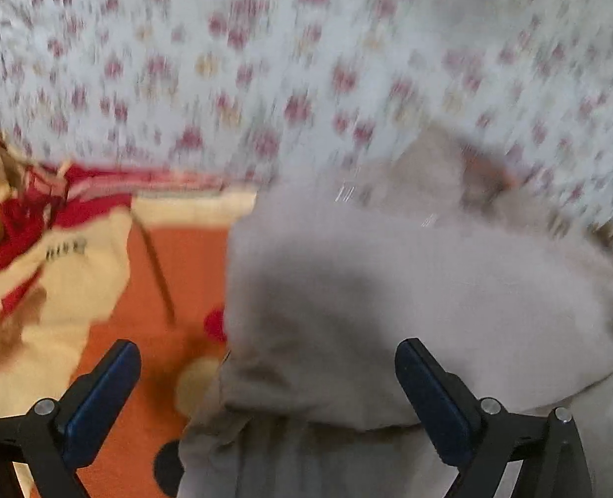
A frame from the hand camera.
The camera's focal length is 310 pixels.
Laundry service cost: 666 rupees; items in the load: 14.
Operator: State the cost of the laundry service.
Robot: The laundry service costs 666 rupees.
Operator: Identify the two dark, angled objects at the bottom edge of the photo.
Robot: They are the fingers of the gripper that the camera is mounted on.
Operator: distance from camera to the white floral sheet seen at (283, 54)?
Robot: 26.0cm
Operator: How far away does the spot at pixel (85, 441) sit from the point where this was shot?
Robot: 5.3cm
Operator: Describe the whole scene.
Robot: A greyish piece of fabric lies bunched and folded in front of the gripper. Behind it is a pale floral cloth, and to the left is a brightly coloured cloth in orange, yellow and red. The picture is somewhat blurry.
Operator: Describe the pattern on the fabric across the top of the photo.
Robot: It has small pink-red and yellowish flowers scattered over a pale background.
Operator: How far is the spot at pixel (456, 242) located from the white floral sheet seen at (283, 54)?
Robot: 24.4cm
